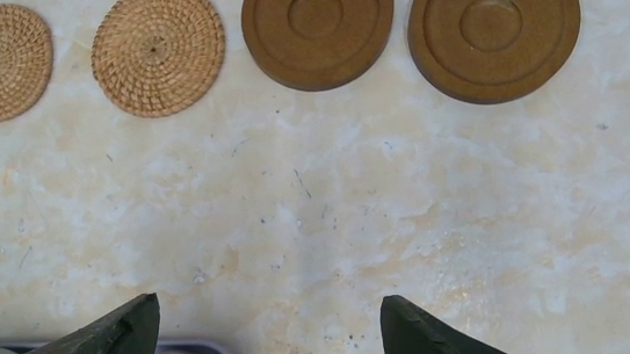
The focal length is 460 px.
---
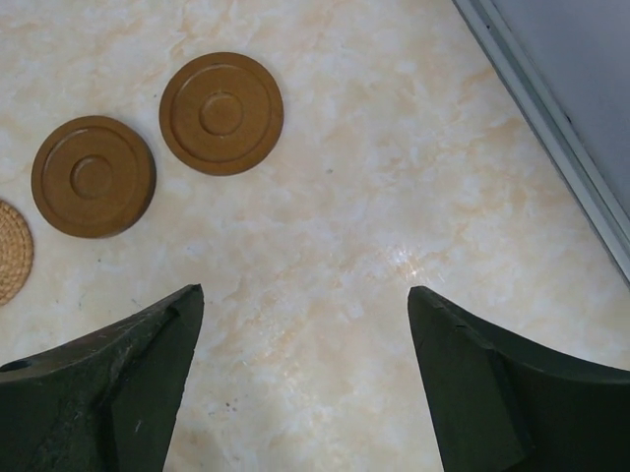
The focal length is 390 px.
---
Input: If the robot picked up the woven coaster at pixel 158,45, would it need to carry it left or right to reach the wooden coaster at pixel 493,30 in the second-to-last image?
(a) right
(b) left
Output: a
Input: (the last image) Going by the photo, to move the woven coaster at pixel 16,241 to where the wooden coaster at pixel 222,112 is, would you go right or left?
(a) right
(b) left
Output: a
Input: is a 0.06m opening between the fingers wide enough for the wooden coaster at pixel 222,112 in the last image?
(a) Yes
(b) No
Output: b
